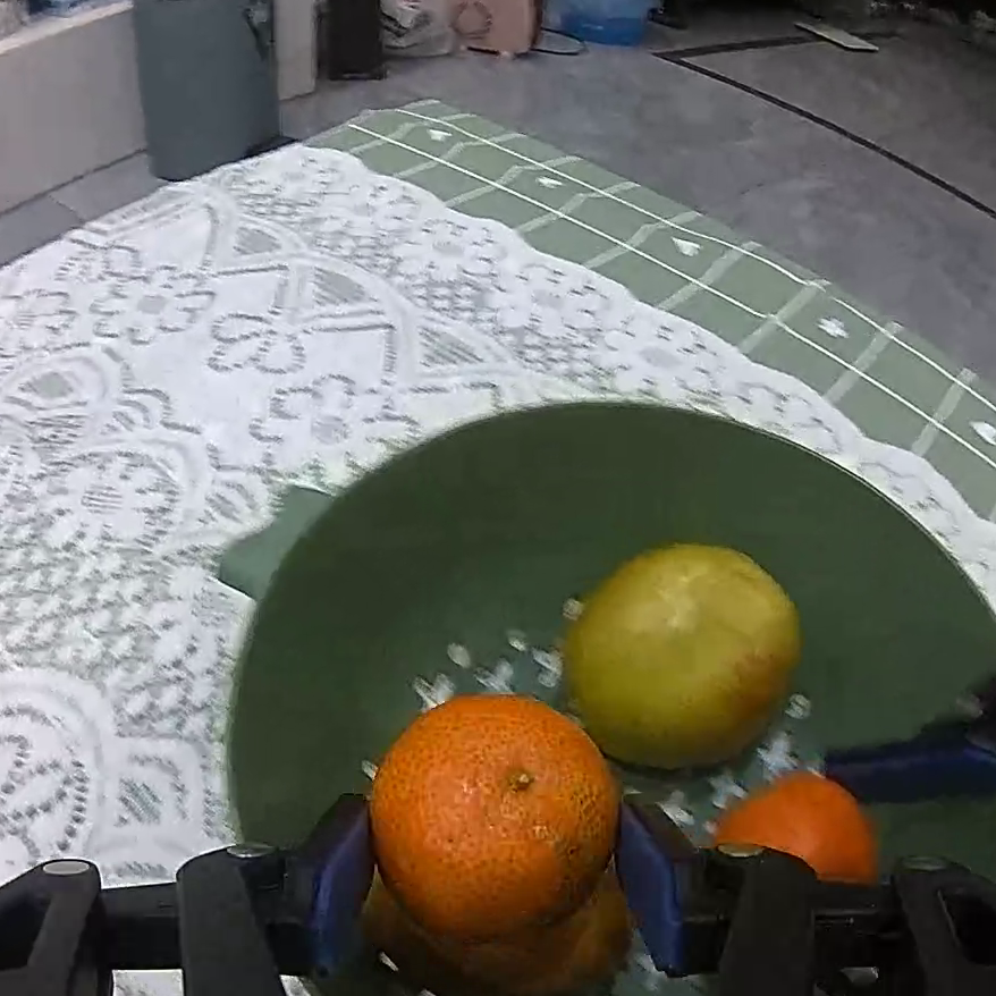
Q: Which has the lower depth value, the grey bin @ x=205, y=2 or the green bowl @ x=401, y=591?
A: The green bowl is closer.
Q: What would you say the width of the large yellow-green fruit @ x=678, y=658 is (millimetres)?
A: Probably around 67 millimetres.
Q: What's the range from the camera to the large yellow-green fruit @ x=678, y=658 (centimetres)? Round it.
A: 22 centimetres, roughly.
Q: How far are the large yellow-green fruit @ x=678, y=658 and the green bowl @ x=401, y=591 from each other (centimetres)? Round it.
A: ~8 centimetres
